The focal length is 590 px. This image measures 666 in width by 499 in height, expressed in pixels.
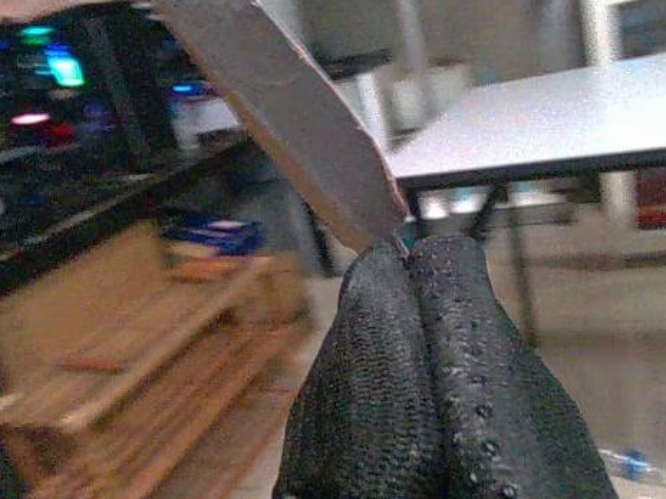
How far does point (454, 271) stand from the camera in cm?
8.1

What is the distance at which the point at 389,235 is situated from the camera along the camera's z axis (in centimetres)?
10.2

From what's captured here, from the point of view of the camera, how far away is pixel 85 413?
0.95 m

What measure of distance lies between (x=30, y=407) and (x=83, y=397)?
93 millimetres

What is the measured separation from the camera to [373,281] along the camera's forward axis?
0.262ft

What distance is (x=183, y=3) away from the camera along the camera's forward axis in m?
0.10

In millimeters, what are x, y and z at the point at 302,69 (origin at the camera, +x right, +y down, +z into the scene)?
(-5, -31, 100)

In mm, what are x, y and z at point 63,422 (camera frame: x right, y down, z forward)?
(-416, 268, 937)

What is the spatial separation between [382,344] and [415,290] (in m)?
0.01

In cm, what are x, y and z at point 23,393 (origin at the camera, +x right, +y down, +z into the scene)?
(-54.1, 25.2, 106.0)

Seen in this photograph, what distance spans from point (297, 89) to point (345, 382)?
0.06 m

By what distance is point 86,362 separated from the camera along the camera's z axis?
3.447 ft

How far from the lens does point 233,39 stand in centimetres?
10.0

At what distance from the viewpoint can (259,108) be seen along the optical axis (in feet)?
0.34

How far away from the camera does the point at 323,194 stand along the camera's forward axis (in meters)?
0.10
